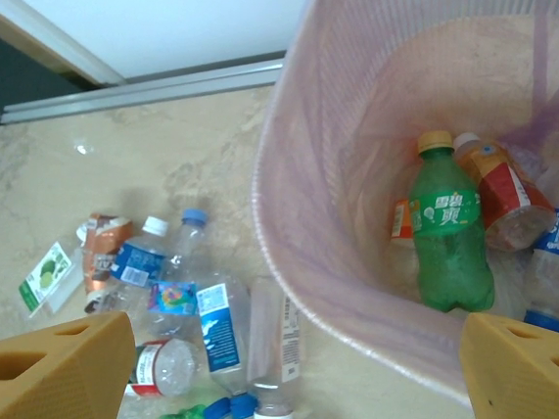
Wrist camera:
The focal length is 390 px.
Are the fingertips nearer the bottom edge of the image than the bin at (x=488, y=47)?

yes

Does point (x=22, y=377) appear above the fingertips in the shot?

no

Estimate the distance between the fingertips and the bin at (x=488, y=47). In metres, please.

~0.295 metres

